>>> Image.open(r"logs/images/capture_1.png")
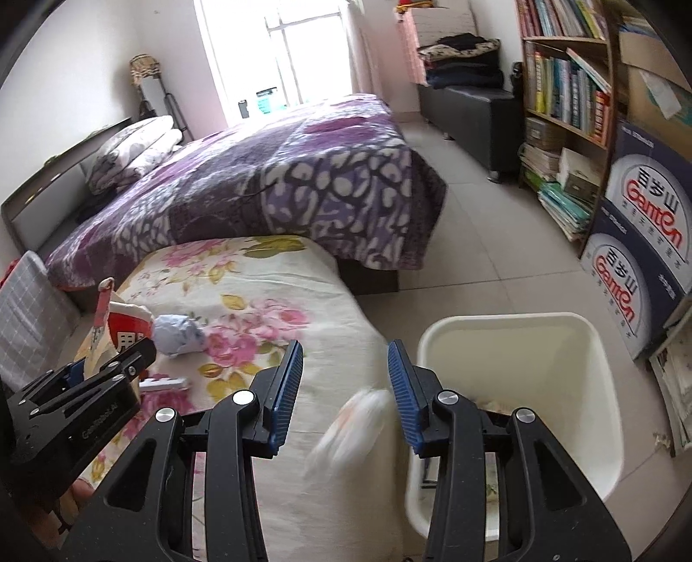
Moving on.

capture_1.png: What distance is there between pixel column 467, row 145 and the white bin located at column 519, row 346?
124.2 cm

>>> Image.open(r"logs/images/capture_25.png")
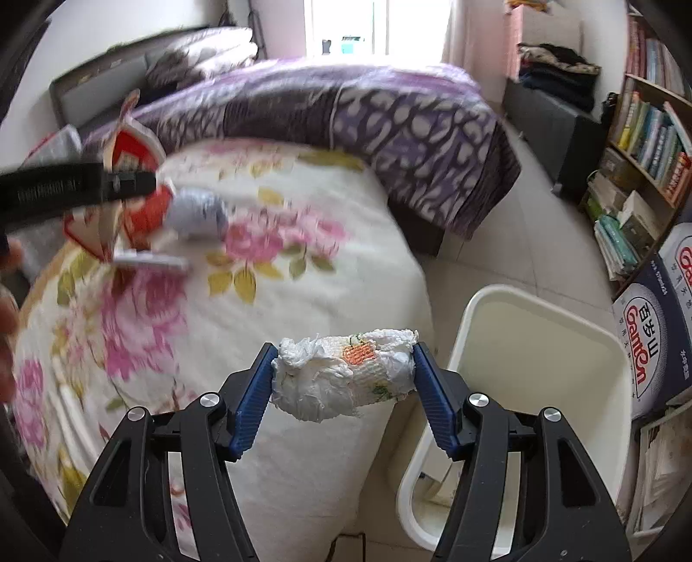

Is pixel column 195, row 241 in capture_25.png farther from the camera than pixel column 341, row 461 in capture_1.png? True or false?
true

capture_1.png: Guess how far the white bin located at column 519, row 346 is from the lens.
26.4 cm

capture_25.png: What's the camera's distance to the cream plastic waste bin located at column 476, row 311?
21.2 cm

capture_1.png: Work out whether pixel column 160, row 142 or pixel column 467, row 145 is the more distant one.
pixel column 160, row 142

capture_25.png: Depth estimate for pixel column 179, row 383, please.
17.1 cm

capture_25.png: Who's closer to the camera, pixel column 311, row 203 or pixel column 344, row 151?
pixel column 311, row 203

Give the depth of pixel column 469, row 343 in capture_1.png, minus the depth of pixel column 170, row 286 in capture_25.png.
3.9 cm

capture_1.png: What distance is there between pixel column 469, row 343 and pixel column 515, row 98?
104.0 cm

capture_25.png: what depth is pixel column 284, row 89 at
42.5 cm

